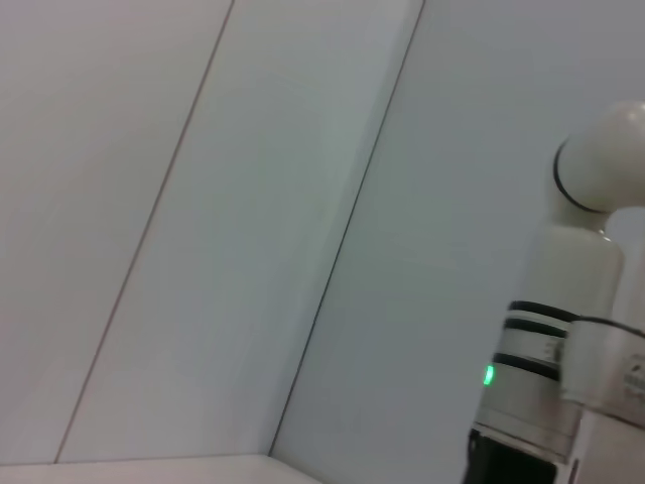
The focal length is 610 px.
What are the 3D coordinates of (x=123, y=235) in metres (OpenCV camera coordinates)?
(-0.176, -0.009, 0.566)

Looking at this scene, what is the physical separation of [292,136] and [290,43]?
10.8 cm

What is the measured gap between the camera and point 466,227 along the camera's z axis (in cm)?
83.4

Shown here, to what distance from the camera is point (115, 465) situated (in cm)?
61.8

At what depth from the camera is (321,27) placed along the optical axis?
0.741 metres

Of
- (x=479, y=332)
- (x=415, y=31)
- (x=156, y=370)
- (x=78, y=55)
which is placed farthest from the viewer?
(x=415, y=31)

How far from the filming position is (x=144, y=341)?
623mm

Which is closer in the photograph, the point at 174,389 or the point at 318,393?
the point at 174,389

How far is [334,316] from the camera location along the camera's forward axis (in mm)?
897

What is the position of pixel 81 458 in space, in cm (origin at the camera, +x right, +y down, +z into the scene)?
(-22.3, 20.4, 59.0)

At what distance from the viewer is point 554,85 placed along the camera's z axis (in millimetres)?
820

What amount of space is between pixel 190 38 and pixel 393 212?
1.358 ft

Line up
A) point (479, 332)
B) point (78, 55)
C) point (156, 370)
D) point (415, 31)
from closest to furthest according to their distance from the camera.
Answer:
point (78, 55)
point (156, 370)
point (479, 332)
point (415, 31)

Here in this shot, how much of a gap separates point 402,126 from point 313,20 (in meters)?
0.243

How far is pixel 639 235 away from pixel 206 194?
51.2 centimetres

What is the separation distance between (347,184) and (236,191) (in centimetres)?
24.7

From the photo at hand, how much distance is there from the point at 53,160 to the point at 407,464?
57.6cm

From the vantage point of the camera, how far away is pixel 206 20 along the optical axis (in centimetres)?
58.5

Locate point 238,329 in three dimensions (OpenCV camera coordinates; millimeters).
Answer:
(-95, 104, 754)

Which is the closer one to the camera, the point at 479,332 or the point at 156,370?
the point at 156,370

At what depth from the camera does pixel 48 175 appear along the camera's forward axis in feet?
1.596

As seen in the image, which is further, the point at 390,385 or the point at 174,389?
the point at 390,385

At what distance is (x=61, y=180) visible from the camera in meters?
0.497
